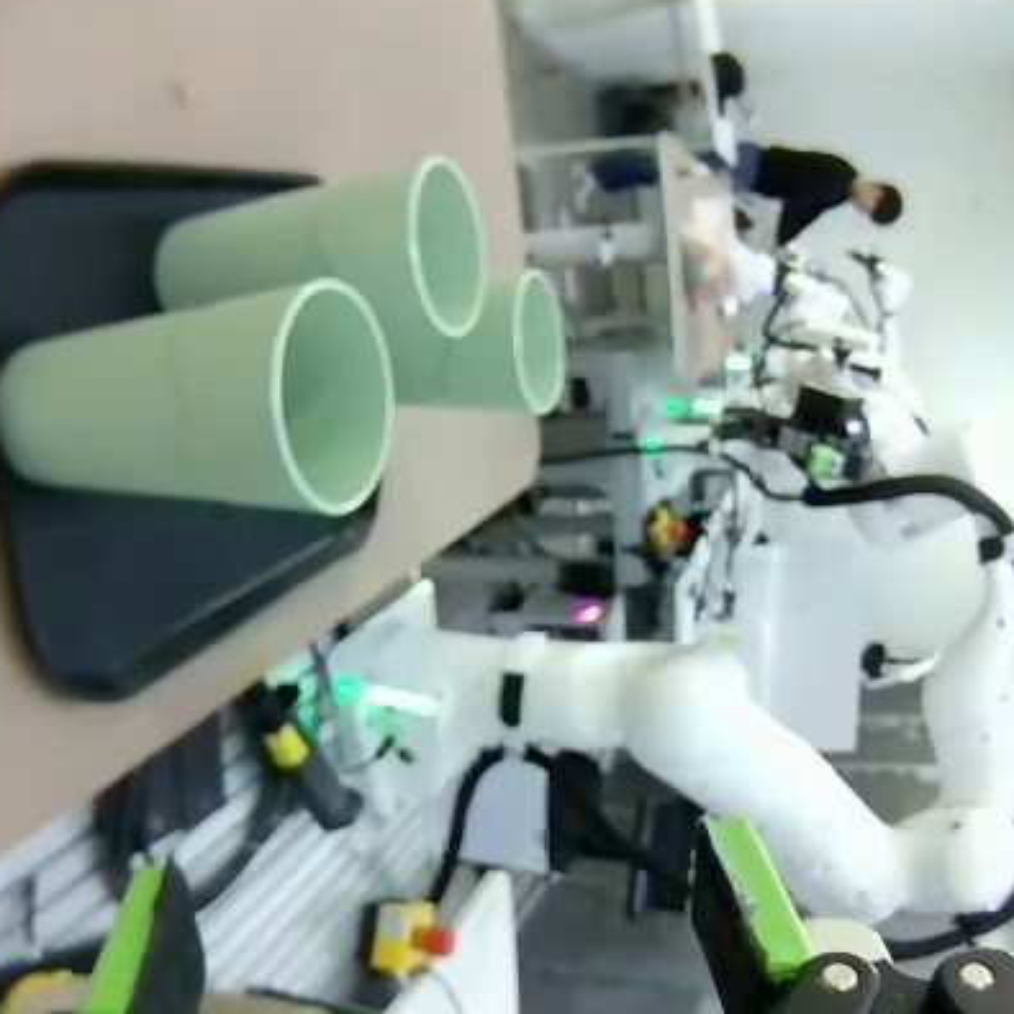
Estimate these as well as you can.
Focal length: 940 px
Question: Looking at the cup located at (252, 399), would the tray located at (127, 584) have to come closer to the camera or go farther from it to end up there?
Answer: closer

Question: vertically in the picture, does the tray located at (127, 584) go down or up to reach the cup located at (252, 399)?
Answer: up

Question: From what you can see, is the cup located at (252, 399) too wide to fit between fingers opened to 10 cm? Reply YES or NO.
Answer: NO

